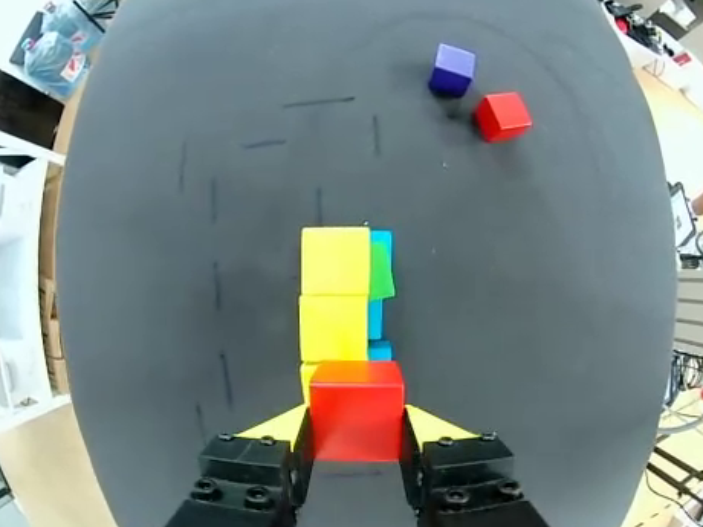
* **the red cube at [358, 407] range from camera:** 9.7 centimetres
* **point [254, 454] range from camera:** 6.8 centimetres
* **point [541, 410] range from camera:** 21.8 centimetres
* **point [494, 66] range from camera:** 23.8 centimetres
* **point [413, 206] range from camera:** 23.2 centimetres
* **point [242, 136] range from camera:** 24.0 centimetres
